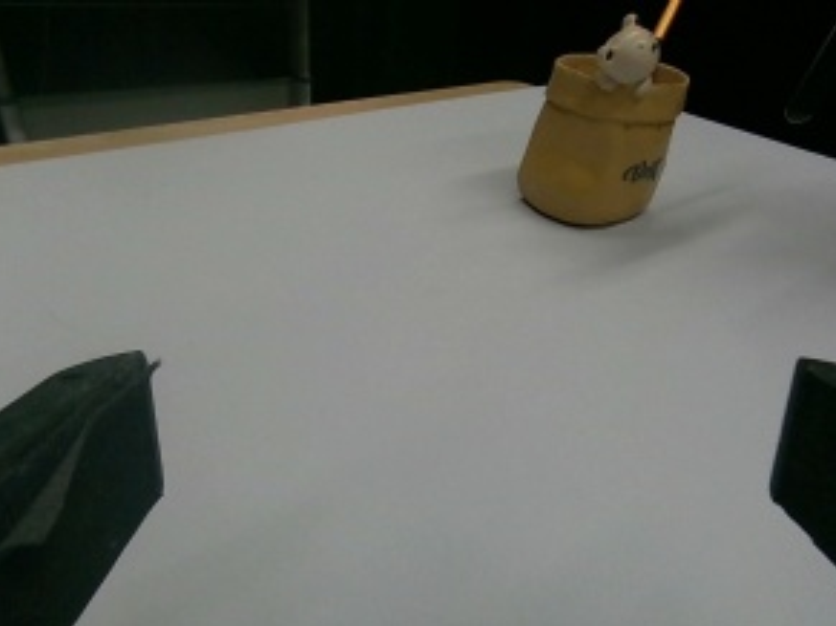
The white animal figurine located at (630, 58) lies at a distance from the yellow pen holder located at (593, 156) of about 5 cm.
